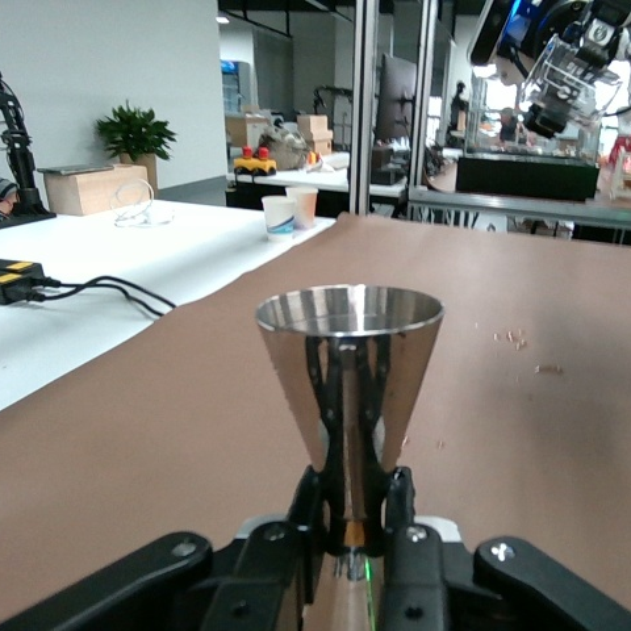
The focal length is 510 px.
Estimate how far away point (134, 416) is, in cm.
44.5
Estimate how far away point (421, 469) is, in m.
0.40
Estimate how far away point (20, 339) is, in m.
0.58
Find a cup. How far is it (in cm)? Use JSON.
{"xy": [304, 196], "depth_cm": 113.2}
